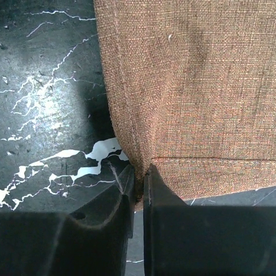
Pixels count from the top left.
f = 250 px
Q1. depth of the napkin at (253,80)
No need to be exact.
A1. Looks like 13 centimeters.

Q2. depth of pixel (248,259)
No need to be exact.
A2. Looks like 3 centimeters.

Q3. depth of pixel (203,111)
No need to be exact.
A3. Looks like 14 centimeters.

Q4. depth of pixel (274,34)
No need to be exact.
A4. Looks like 13 centimeters.

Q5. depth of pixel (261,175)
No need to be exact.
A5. Looks like 15 centimeters.

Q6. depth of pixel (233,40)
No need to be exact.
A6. Looks like 13 centimeters.

